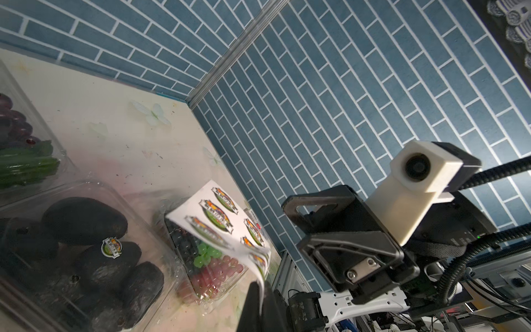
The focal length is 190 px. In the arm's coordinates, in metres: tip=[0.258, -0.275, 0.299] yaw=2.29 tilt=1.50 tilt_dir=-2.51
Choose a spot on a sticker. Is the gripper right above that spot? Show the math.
Sticker: at (111, 246)
Spot straight below the gripper: below the picture
Offset right in the picture ≈ -0.045 m
Offset up in the picture ≈ 0.095 m
Picture right, in the arm's axes = (cos(yaw), sin(yaw)) = (cos(2.29), sin(2.29)) = (-0.659, 0.752)
Picture up, in the arm's axes = (-sin(yaw), cos(yaw)) = (-0.752, -0.659)
Move = offset right × picture right + offset up × picture up = -0.045 × (-0.659, 0.752) + 0.095 × (-0.752, -0.659) = (-0.042, -0.096) m
Goal = tip + move = (0.258, -0.275) + (-0.042, -0.096) = (0.216, -0.371) m
Length of the move = √((-0.042)² + (-0.096)²) = 0.105 m
Lined up (within 0.02 m)? 0.105 ≥ 0.02, so no
